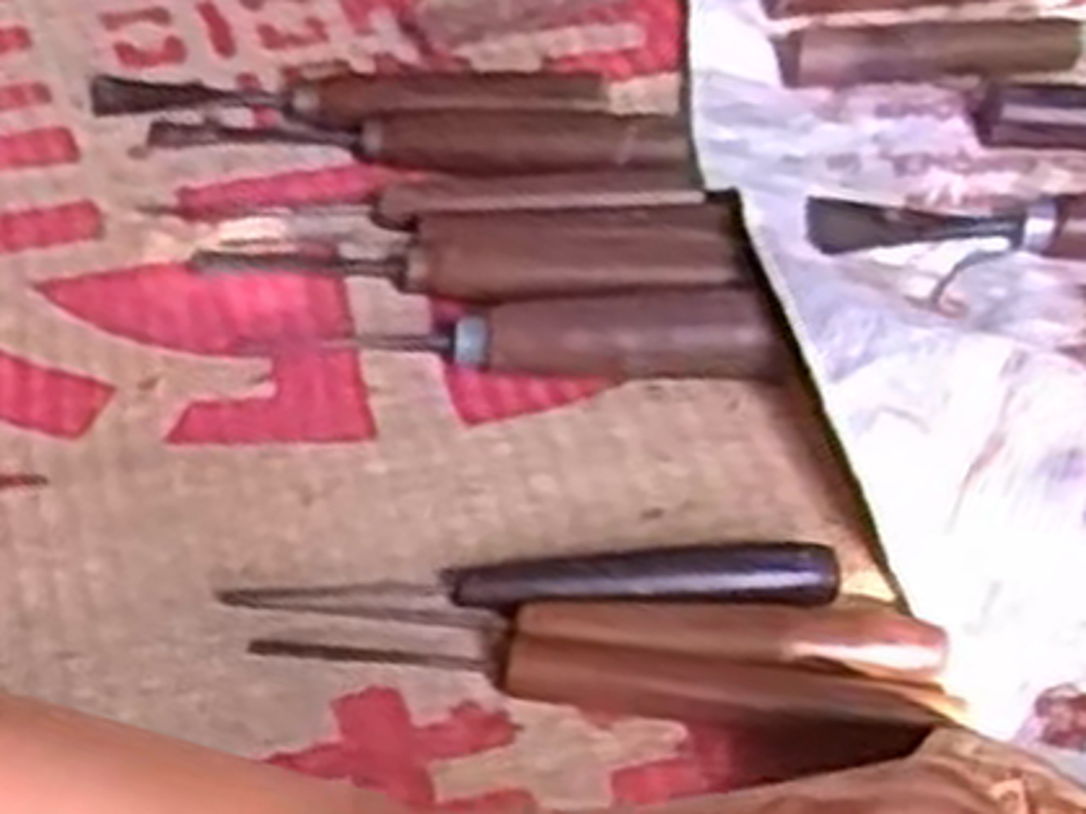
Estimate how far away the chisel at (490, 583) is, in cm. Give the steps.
Endpoints: (218, 591), (841, 571)
Physical span ≈ 17.0 cm
Apparent span = √((841 - 218)² + (591 - 571)²) = 623 px
Focal length ≈ 2050 px
Depth = focal length × physical span / apparent span = 2050 × 17.0 / 623 = 55.9 cm
